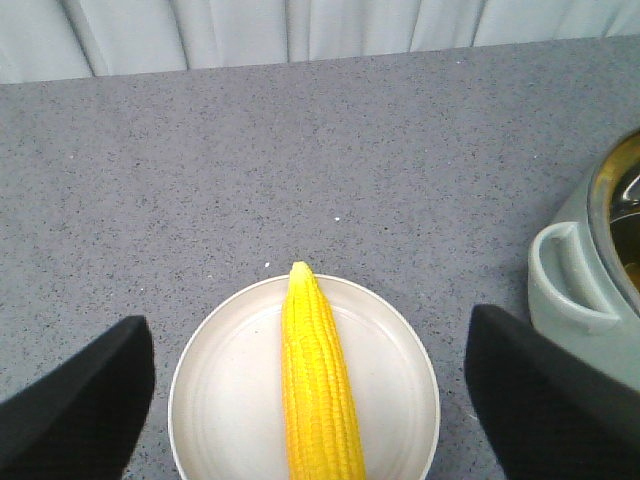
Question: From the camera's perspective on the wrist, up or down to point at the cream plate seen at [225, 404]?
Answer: Down.

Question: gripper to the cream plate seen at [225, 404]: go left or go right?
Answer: Left.

